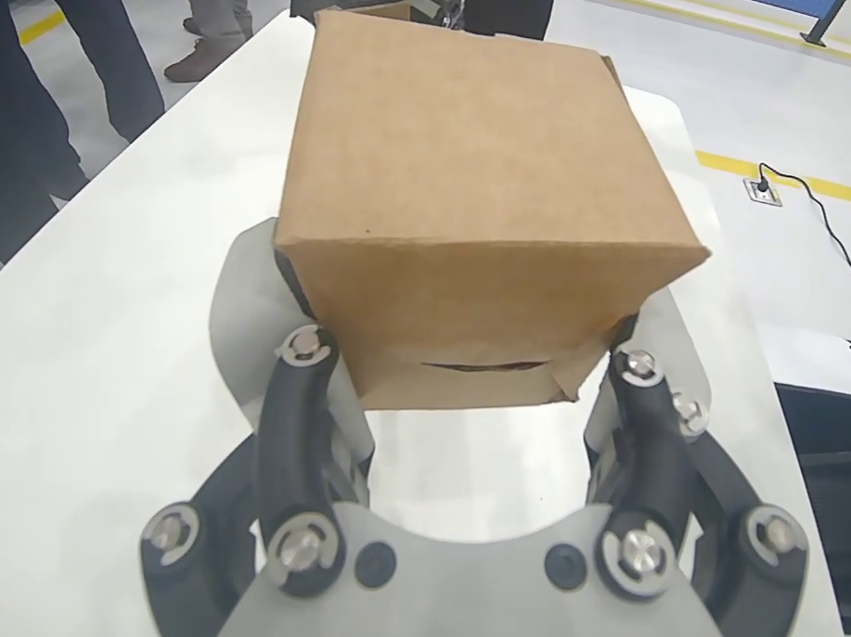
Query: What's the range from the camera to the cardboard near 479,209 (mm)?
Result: 80mm
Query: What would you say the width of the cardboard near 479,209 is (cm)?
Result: 7.9cm
